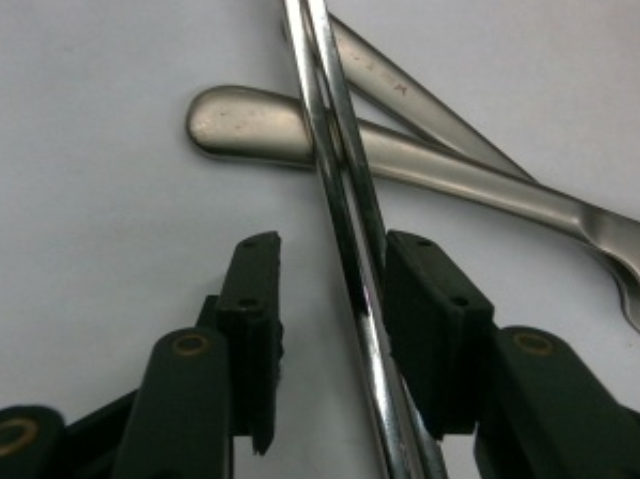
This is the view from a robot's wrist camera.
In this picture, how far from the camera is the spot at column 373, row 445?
The spot at column 373, row 445 appears at a camera distance of 126mm.
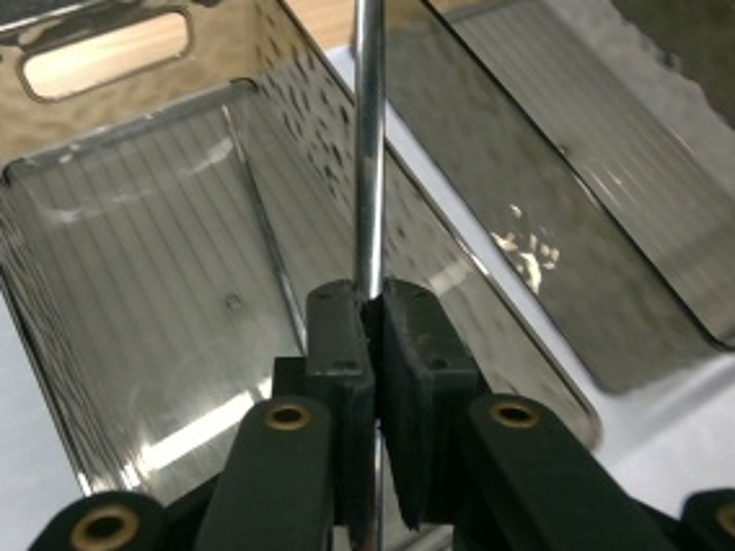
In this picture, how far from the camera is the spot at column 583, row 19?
The spot at column 583, row 19 appears at a camera distance of 382mm.
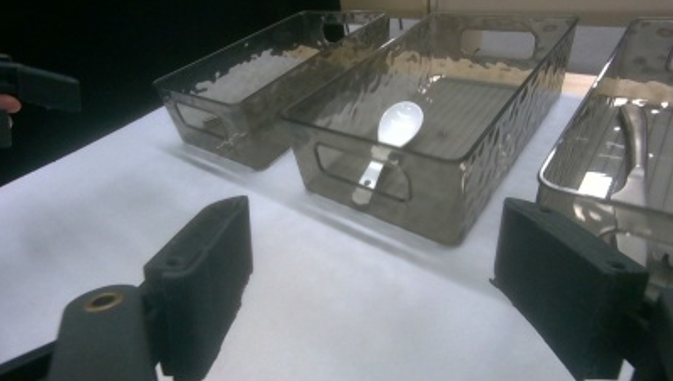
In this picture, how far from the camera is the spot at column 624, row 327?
The spot at column 624, row 327 appears at a camera distance of 65mm.
